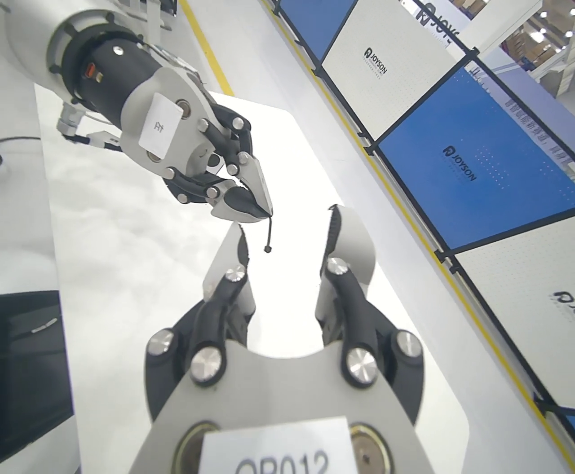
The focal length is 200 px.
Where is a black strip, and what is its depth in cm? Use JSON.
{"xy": [340, 28], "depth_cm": 221.1}
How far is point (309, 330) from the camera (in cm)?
36.3
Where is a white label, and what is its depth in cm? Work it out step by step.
Position in the image: (164, 116)
Edges: (149, 151), (170, 100)
Span in the image = √((170 - 149)² + (151 - 100)²) = 55 px
Actual span ≈ 3.8 cm
Depth = focal length × actual span / span in the image = 200 × 3.8 / 55 = 13.8 cm
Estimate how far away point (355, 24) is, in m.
2.09
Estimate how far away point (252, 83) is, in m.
1.78
